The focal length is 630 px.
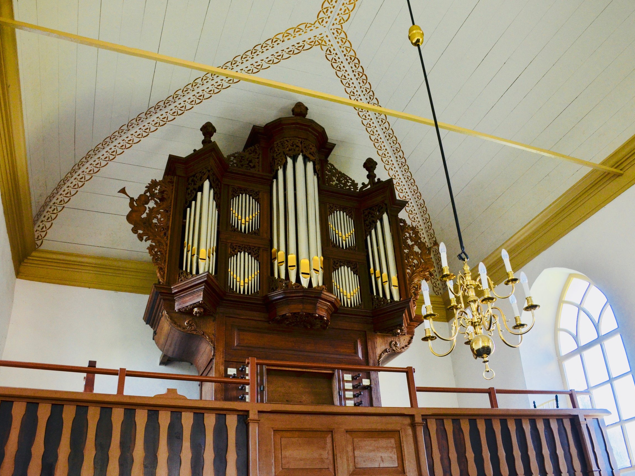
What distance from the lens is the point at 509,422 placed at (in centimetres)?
646

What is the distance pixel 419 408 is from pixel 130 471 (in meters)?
2.77

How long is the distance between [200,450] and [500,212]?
5462 mm

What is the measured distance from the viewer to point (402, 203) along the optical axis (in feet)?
29.3

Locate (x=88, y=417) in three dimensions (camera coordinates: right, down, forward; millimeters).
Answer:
(-1921, 1503, 5263)

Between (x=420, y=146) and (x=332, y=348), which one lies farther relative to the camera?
(x=420, y=146)

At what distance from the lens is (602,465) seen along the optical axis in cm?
644

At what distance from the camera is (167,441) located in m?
5.39

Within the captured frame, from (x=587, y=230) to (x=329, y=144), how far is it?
12.2ft

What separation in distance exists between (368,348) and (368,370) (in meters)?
1.21

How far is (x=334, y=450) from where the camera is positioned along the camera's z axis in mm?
5804

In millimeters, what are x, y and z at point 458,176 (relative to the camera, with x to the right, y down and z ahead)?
(2073, -904, 9197)

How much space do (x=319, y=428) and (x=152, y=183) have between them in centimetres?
377

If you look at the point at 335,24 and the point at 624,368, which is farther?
the point at 335,24

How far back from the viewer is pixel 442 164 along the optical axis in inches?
363

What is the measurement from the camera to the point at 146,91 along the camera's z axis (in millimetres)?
8225

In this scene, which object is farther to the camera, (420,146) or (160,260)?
(420,146)

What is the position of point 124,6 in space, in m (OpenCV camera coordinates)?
(-2.21, -2.65, 7.19)

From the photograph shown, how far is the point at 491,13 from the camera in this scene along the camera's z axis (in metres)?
7.58

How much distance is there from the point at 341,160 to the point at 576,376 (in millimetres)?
4567

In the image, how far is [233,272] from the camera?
7.48 metres
